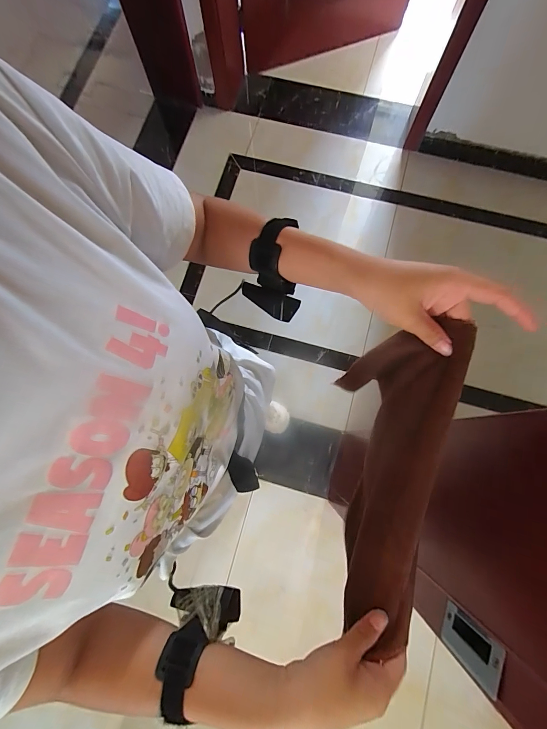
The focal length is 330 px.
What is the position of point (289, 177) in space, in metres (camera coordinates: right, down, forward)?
(0.078, -0.918, 1.616)

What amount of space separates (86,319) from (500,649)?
18.24 inches

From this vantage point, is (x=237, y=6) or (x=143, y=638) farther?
(x=237, y=6)

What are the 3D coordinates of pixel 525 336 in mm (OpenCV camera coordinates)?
(1032, -115, 1351)

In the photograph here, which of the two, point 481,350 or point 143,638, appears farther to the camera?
point 481,350

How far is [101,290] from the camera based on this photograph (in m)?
0.195

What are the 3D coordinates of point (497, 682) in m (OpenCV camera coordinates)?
(0.208, 0.294, 0.305)

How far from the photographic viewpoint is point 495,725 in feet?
3.587

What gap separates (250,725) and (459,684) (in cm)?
148.0

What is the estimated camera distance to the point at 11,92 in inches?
6.52

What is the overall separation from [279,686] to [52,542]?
228 mm

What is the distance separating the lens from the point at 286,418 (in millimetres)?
1307

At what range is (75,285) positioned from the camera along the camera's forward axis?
185 millimetres

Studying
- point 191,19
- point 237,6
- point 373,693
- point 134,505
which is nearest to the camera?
point 134,505

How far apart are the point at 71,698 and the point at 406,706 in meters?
1.381

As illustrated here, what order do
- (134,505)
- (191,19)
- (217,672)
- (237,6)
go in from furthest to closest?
1. (237,6)
2. (191,19)
3. (217,672)
4. (134,505)

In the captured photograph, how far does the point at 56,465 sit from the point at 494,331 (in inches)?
64.01

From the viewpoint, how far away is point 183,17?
1358mm

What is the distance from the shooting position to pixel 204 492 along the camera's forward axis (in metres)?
0.318

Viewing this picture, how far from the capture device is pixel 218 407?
0.308 m

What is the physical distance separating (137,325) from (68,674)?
331 millimetres

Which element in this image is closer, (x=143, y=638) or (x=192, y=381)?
(x=192, y=381)

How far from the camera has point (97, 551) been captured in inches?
8.22
